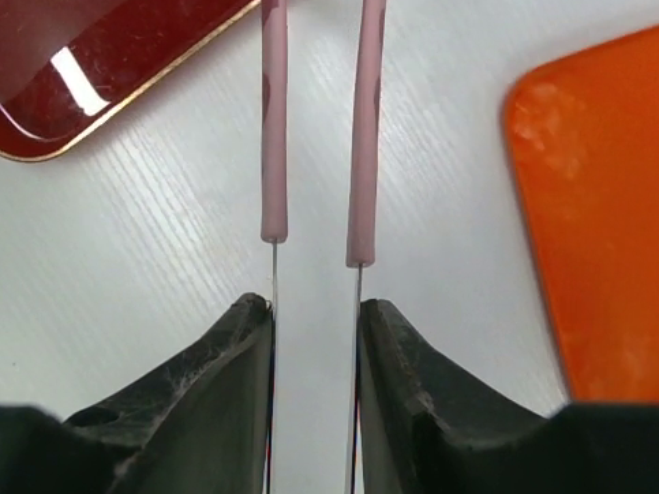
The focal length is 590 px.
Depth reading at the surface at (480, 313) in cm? Around 28.5 centimetres
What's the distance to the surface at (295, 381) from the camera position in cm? Around 29.2 centimetres
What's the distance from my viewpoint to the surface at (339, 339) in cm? Around 28.8 centimetres
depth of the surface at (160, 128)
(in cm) Around 27.1 centimetres
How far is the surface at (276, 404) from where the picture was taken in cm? Around 29.5 centimetres
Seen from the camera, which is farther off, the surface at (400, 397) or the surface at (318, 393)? The surface at (318, 393)
